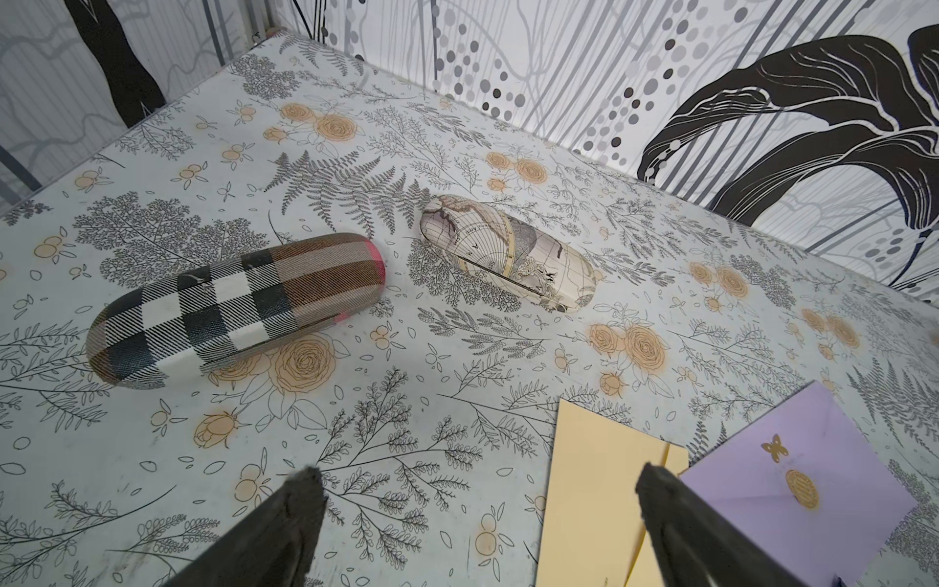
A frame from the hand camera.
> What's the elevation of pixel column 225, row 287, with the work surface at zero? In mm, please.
approx. 38mm
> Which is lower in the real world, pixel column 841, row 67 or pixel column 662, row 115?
pixel column 662, row 115
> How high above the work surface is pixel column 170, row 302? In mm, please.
approx. 36mm
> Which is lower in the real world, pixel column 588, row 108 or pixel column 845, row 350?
pixel column 845, row 350
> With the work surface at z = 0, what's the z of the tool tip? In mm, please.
approx. 127mm
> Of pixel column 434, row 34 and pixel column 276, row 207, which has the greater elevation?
pixel column 434, row 34
